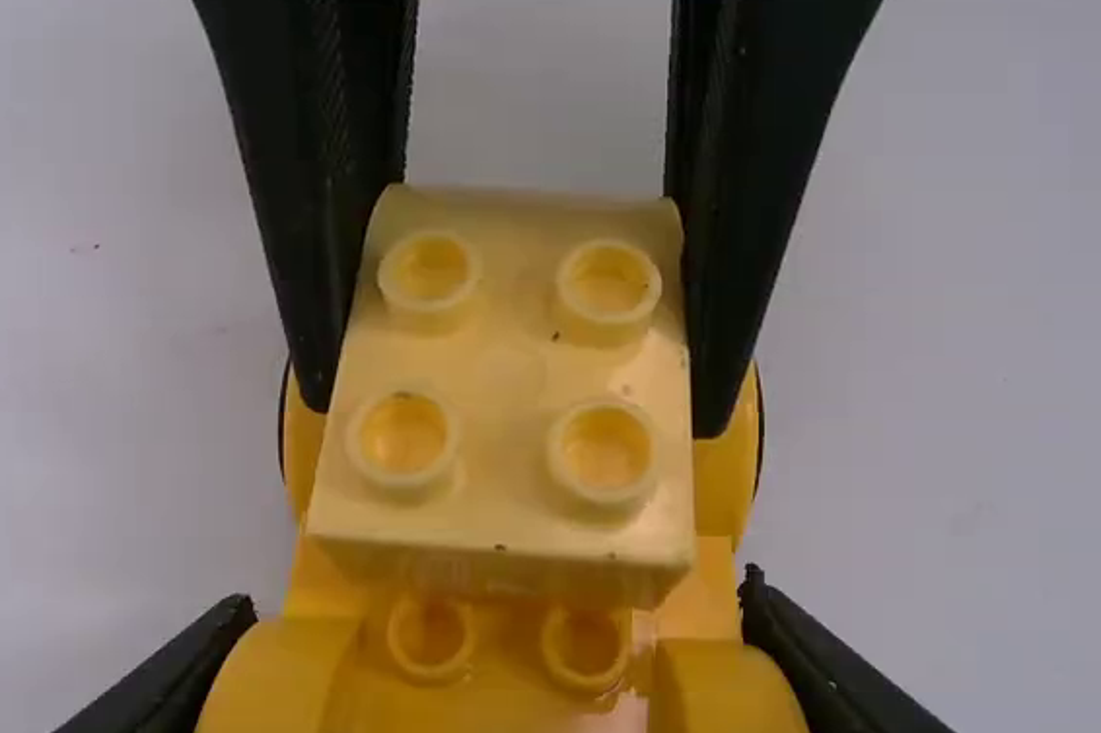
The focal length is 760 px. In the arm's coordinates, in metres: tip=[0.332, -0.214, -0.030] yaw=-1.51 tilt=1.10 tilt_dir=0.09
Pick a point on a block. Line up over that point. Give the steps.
Block: pixel (506, 452)
Where the gripper would land: (499, 632)
Gap right in the picture ≈ 0.003 m
Gap up in the picture ≈ 0.006 m
Picture right, in the arm's axes = (cos(yaw), sin(yaw)) = (cos(-1.51), sin(-1.51)) = (0.061, -0.998)
Picture up, in the arm's axes = (-sin(yaw), cos(yaw)) = (0.998, 0.061)
Move = gap right * picture right + gap up * picture up = 0.003 * (0.061, -0.998) + 0.006 * (0.998, 0.061) = (0.006, -0.003) m
Target = tip + move = (0.332, -0.214) + (0.006, -0.003) = (0.338, -0.217) m
Distance to move = sqrt(0.006^2 + (-0.003)^2) = 0.007 m
Lined up before moving (within 0.02 m)? 0.007 < 0.02, so yes
